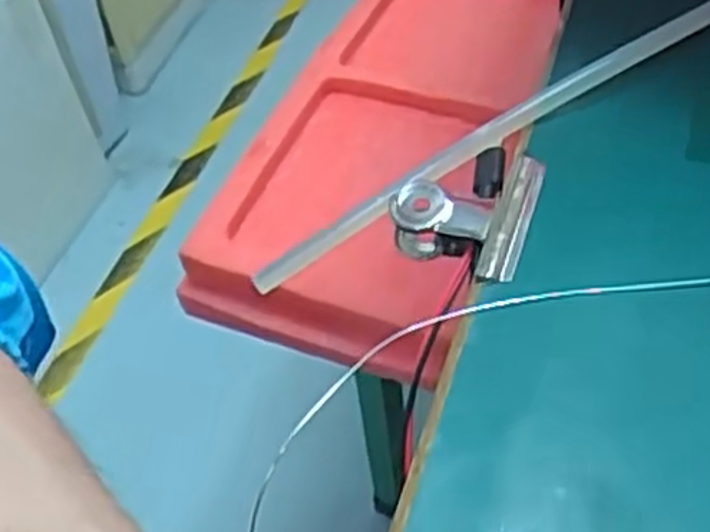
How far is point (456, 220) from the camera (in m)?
0.29
